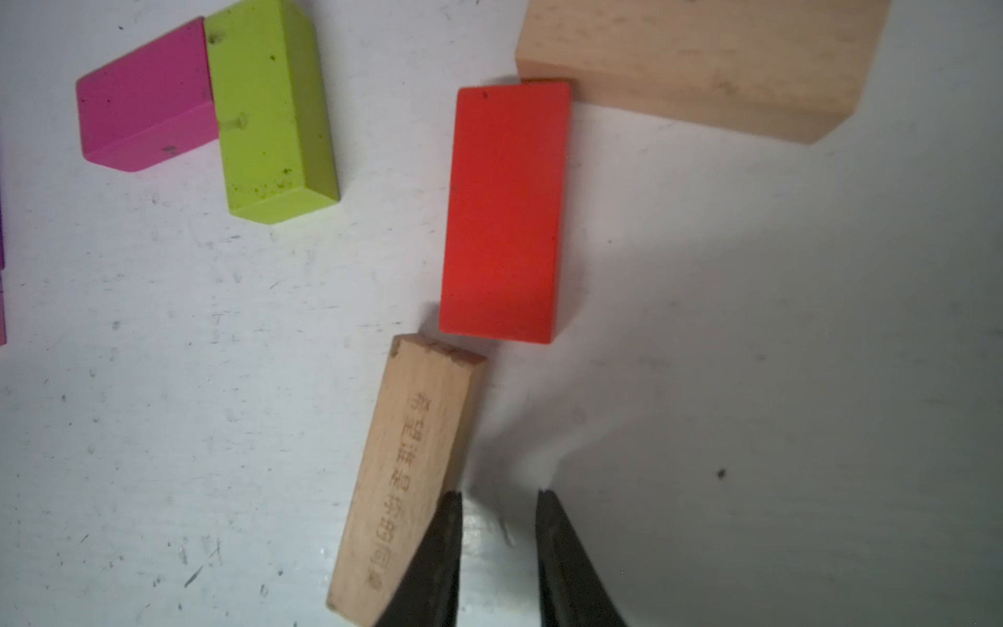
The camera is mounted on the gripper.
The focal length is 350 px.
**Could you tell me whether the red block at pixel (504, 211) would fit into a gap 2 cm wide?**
no

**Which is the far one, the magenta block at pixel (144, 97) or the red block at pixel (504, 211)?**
Probably the magenta block.

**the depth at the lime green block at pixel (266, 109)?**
Roughly 10.7 cm.

